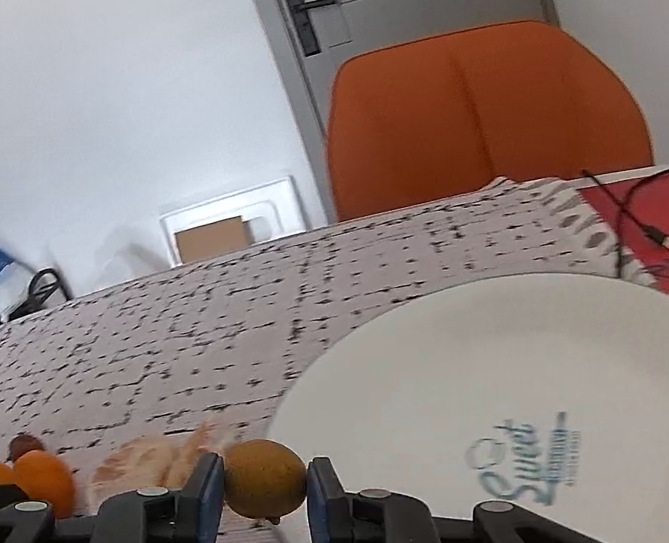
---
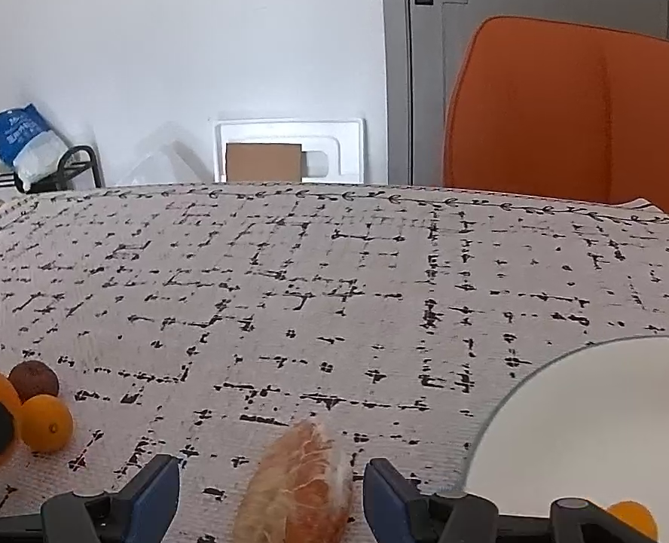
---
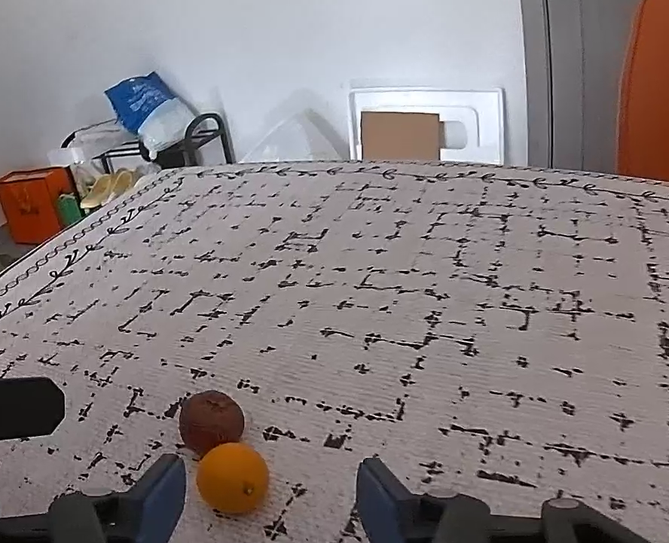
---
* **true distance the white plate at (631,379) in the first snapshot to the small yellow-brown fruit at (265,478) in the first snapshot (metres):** 0.19
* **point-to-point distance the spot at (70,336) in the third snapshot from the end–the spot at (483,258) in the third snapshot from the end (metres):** 0.39
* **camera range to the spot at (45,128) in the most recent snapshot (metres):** 2.15
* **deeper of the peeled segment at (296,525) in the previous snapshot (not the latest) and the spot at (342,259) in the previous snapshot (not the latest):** spot at (342,259) in the previous snapshot (not the latest)
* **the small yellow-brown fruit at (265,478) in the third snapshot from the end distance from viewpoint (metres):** 0.12
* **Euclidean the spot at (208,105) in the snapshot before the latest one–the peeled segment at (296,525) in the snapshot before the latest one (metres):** 1.71
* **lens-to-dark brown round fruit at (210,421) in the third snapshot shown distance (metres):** 0.20
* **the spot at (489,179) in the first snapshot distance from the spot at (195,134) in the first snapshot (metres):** 1.19
